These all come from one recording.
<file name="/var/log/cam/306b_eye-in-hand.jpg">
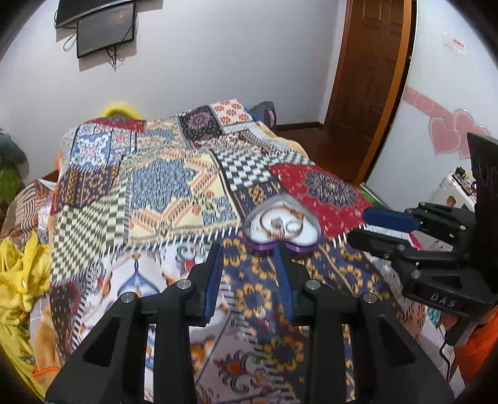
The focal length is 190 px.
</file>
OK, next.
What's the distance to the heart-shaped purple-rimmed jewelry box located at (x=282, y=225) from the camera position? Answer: Approx. 0.250 metres
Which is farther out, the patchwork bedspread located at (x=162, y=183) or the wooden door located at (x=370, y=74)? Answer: The wooden door
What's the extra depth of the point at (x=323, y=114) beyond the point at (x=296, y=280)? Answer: Approx. 1.894 metres
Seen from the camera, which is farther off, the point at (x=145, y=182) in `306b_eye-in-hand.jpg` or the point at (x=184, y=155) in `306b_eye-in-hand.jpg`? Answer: The point at (x=184, y=155) in `306b_eye-in-hand.jpg`
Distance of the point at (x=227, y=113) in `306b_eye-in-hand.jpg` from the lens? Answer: Approx. 0.690 metres
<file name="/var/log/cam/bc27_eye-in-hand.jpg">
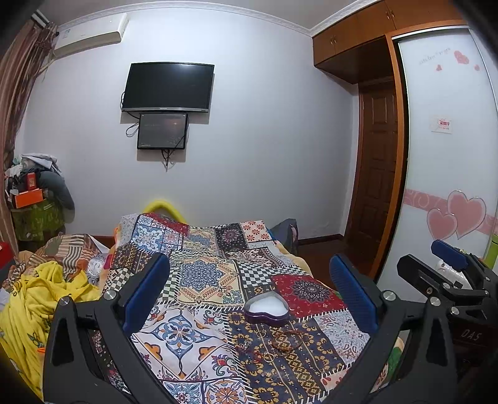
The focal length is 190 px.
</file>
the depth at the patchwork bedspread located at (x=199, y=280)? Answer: Approx. 0.479 metres
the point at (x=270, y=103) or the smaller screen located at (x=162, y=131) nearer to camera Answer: The smaller screen located at (x=162, y=131)
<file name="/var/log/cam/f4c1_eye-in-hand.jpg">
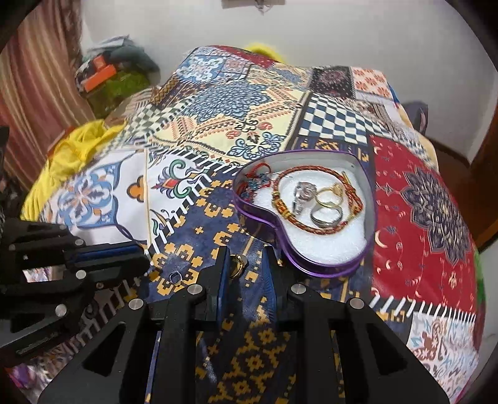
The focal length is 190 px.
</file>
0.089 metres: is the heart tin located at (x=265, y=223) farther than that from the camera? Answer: Yes
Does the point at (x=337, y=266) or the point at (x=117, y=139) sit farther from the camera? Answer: The point at (x=117, y=139)
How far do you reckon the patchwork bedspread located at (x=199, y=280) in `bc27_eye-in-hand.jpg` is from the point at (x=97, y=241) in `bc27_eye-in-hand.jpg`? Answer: Approx. 0.761 metres
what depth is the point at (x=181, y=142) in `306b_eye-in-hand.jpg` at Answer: Approx. 0.562 metres
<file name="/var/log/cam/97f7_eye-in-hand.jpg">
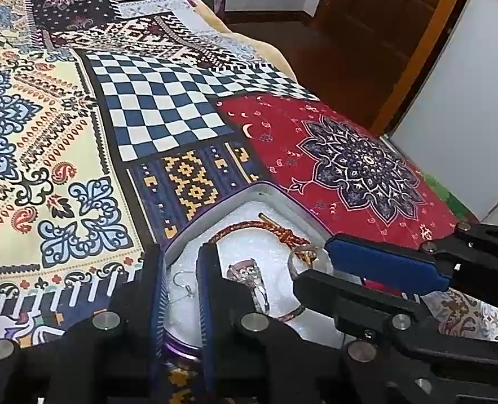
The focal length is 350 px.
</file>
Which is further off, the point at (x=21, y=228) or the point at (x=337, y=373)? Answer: The point at (x=21, y=228)
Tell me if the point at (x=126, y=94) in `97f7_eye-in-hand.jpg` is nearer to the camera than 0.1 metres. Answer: No
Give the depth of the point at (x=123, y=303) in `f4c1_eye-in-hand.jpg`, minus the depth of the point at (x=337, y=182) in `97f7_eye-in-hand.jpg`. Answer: -0.146 metres
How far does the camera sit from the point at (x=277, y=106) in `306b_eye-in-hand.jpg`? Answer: Approx. 1.668 metres
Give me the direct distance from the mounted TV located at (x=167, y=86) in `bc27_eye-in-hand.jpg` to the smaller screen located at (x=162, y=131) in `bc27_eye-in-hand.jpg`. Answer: Approx. 0.371 metres
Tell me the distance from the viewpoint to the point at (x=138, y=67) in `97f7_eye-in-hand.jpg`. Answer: Approx. 0.273 metres
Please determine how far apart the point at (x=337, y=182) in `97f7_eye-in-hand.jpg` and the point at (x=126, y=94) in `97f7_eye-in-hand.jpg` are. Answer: Approx. 0.169 metres
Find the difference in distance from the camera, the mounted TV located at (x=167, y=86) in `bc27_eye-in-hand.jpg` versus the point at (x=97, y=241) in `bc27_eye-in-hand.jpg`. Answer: Approx. 0.432 metres
